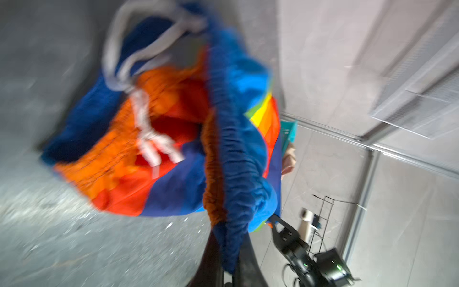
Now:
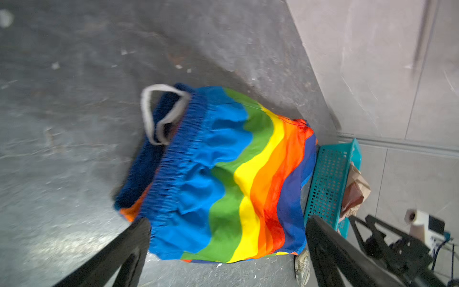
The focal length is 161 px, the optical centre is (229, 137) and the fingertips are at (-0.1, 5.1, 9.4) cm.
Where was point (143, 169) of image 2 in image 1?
[91, 118]
